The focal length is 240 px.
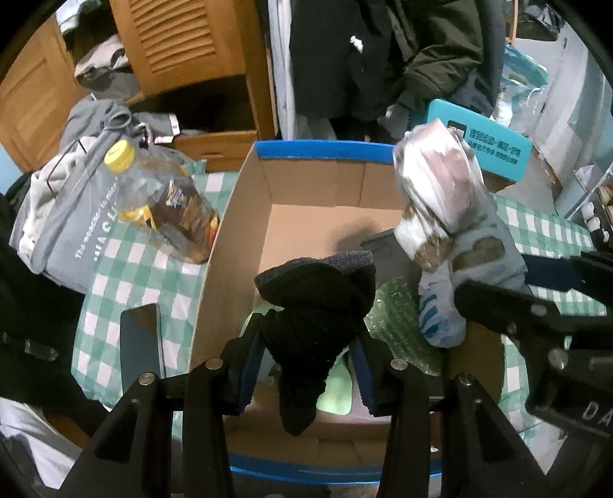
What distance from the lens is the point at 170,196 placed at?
195 mm

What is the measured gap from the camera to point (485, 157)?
0.407m

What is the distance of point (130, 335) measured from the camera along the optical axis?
25.1 centimetres

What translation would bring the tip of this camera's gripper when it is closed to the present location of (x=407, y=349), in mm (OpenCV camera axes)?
(90, 45, 51)

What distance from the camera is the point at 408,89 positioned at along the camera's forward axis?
0.380m

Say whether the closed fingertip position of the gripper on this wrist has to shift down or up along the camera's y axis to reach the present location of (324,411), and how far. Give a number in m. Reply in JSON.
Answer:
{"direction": "down", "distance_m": 0.127}

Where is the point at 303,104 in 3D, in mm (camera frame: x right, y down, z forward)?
(-4, -349, 450)

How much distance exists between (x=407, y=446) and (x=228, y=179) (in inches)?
15.55

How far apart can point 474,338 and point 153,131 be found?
1011mm

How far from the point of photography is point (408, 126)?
48.4 centimetres

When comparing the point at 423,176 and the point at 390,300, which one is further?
the point at 390,300

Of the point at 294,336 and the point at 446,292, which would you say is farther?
the point at 446,292

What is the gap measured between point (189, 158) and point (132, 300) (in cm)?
66.3

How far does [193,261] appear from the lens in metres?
0.294

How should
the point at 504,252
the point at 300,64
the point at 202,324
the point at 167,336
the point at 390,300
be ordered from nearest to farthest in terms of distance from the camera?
the point at 504,252, the point at 202,324, the point at 390,300, the point at 167,336, the point at 300,64

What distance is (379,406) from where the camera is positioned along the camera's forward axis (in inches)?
2.48

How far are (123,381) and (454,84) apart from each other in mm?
793

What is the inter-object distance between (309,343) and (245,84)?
690 mm

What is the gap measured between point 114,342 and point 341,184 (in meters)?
0.400

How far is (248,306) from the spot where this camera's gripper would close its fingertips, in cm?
14.1

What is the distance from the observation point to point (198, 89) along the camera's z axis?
0.744 metres

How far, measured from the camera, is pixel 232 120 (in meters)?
0.853

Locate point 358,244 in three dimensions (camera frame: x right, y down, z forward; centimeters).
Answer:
(6.9, -1.8, 29.8)

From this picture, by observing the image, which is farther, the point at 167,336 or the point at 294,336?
the point at 167,336

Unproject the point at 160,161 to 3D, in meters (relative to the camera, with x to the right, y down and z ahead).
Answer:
(-0.149, -0.100, 0.193)

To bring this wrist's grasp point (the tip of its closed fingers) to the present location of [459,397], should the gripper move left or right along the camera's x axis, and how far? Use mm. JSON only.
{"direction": "right", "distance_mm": 51}

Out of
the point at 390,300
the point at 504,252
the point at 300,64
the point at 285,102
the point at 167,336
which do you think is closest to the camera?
the point at 504,252
